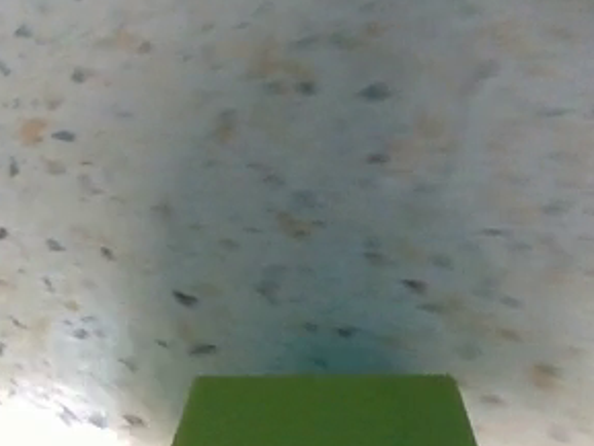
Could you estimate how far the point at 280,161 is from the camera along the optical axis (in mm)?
106

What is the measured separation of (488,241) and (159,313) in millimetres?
46

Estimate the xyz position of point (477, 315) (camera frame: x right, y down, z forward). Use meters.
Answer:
(0.025, 0.013, 0.110)

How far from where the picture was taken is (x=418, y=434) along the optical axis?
8.7cm

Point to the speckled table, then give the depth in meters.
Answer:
(274, 38), 0.102 meters

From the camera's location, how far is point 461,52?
0.336 ft

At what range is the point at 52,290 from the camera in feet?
0.36

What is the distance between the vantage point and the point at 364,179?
0.348 ft

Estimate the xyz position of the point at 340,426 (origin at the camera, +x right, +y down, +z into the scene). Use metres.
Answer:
(0.005, 0.022, 0.088)

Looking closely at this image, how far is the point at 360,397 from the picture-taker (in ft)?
0.31

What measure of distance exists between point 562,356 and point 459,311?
0.02 m

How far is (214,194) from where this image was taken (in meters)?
0.11

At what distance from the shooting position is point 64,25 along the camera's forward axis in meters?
0.10

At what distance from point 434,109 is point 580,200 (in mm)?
23
